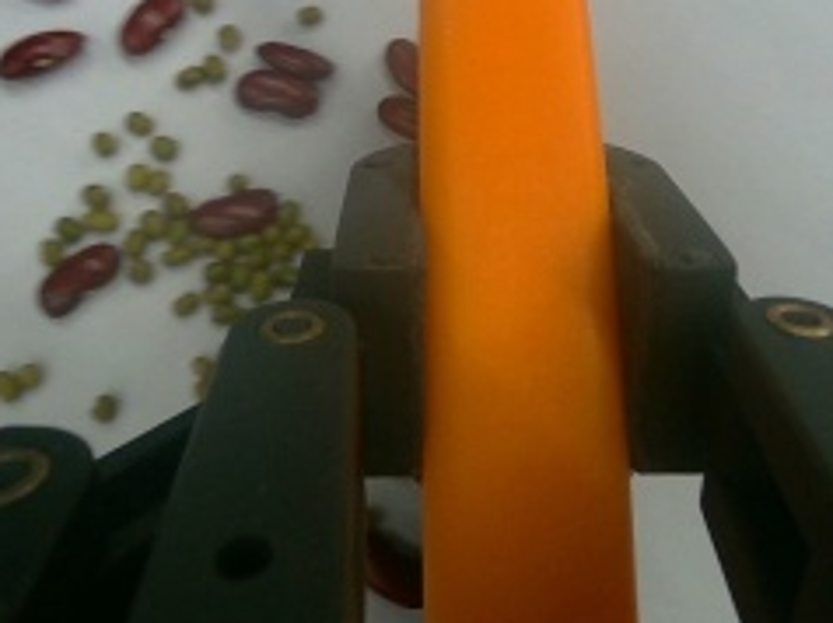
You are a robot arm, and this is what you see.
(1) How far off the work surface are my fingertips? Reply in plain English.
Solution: The drop is 1.5 inches.
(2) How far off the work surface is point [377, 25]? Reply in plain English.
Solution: Its height is 0.0 inches.
